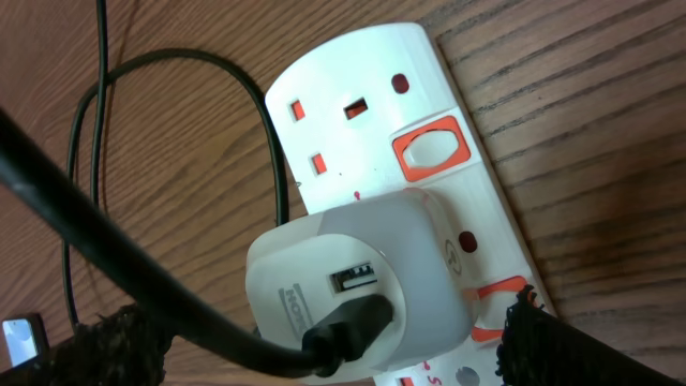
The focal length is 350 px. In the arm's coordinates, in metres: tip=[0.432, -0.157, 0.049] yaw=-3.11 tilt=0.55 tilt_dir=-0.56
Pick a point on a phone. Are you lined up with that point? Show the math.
Phone: pixel (23, 327)
Going straight down, the gripper lands at: (339, 319)
Gap right in the picture ≈ -0.370 m
Gap up in the picture ≈ -0.127 m
Picture right, in the arm's axes = (cos(yaw), sin(yaw)) = (cos(-3.11), sin(-3.11)) = (-1.000, -0.032)
Picture up, in the arm's axes = (-sin(yaw), cos(yaw)) = (0.032, -1.000)
Move = gap right * picture right + gap up * picture up = -0.370 * (-1.000, -0.032) + (-0.127) * (0.032, -1.000) = (0.366, 0.139) m
Target = tip + move = (0.432, -0.157) + (0.366, 0.139) = (0.798, -0.018) m
Length of the move = sqrt(0.366^2 + 0.139^2) = 0.392 m
Lined up (within 0.02 m)? 0.392 >= 0.02, so no
